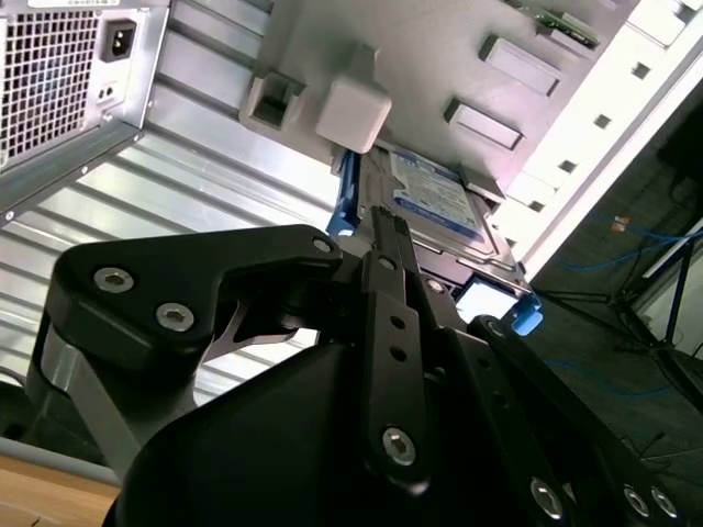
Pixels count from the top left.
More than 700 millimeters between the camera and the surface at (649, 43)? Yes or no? no
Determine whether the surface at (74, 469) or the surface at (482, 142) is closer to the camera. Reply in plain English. The surface at (482, 142) is in front.
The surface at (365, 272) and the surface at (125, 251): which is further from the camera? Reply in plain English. The surface at (365, 272) is deeper.
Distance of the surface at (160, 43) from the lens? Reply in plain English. 301 millimeters, roughly.
